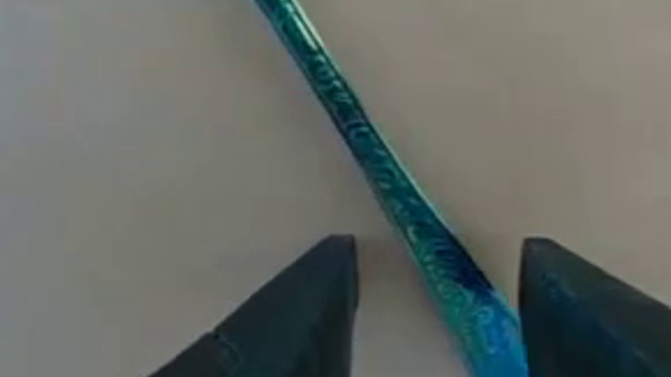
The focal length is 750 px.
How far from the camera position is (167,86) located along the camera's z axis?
91mm

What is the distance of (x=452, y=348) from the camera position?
111mm

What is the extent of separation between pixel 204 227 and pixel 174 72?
0.021 metres

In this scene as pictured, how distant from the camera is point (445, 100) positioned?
97 mm

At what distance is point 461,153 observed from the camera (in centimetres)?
10.0

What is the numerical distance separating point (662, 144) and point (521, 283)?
29 millimetres

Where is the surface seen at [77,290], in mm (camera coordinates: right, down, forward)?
(-33, 13, 99)

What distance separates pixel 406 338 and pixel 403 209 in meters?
0.021

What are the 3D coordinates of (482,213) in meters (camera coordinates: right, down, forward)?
(0.021, 0.003, 0.104)

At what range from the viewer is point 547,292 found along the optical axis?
0.091 m

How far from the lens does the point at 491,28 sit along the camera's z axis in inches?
3.74

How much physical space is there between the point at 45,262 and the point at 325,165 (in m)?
0.038

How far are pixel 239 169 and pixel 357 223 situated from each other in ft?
0.058

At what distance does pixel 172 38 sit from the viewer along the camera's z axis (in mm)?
89

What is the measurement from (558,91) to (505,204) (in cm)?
1.7

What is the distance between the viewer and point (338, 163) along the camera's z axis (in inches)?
3.87

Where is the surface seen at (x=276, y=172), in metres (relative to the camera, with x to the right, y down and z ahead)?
(-0.007, -0.002, 0.097)

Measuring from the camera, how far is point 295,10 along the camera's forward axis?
0.090 m
